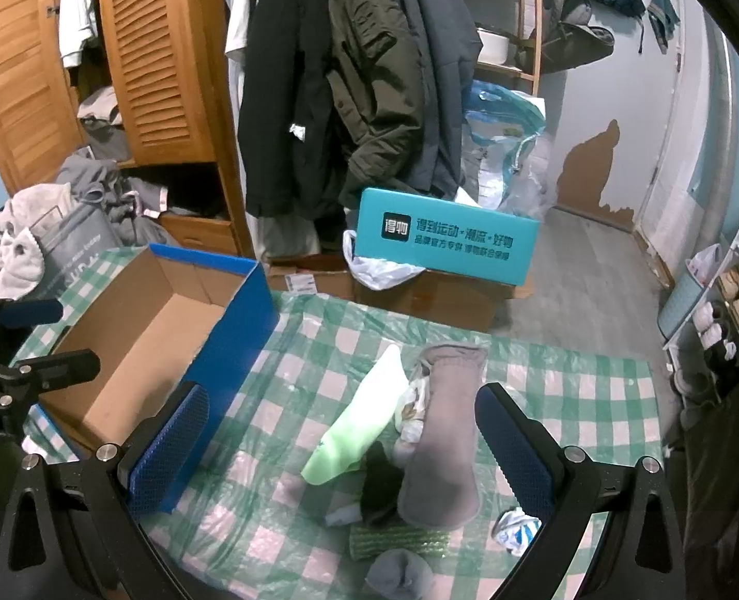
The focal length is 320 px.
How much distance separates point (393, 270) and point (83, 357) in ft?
1.77

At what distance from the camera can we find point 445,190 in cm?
56.7

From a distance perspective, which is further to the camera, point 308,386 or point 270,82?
point 270,82

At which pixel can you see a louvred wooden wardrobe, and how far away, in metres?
[149,65], 0.529 metres

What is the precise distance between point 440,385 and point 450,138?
41.8 centimetres

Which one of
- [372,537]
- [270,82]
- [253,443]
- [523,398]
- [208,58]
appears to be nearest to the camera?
[372,537]

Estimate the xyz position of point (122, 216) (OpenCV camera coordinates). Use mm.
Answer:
(-853, -292, 836)

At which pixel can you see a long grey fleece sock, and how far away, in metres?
(441, 432), 0.278 metres

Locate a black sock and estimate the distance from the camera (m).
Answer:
(382, 484), 0.279 m

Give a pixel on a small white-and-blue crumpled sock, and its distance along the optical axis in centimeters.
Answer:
(513, 527), 23.4 centimeters

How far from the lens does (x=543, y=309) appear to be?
980mm

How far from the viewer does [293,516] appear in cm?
27.1

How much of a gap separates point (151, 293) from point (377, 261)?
42.1cm

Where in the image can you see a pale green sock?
(356, 427)

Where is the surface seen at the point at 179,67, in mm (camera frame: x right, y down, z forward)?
(-461, -589, 532)

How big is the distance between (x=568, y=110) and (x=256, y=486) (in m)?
1.75

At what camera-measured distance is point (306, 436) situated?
33.7cm

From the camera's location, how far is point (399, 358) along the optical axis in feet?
1.35

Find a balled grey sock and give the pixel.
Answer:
[400,574]

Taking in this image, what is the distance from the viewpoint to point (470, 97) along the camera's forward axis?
0.48 meters

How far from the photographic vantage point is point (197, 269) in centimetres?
41.2

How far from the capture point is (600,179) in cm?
127.5

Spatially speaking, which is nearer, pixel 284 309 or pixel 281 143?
pixel 284 309
